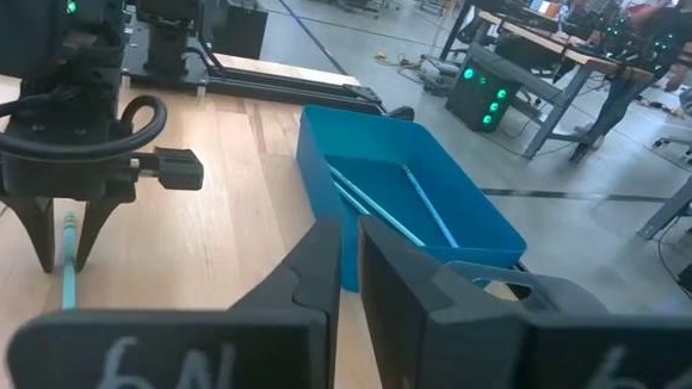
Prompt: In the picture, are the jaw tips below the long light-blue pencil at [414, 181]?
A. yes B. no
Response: A. yes

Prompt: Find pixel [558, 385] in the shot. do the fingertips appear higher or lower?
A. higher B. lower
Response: A. higher

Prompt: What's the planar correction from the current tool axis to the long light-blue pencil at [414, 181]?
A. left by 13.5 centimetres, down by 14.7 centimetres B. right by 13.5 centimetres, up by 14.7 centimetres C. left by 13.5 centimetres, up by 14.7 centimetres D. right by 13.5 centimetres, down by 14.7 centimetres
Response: D. right by 13.5 centimetres, down by 14.7 centimetres

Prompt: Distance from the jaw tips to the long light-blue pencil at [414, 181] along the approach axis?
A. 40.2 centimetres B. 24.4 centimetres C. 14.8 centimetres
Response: A. 40.2 centimetres

